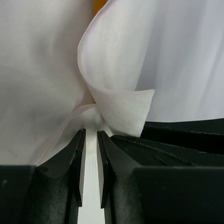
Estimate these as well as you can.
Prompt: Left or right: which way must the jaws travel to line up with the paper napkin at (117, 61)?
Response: Right.

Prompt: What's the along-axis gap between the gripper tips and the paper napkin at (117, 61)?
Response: Approx. 3.6 centimeters.

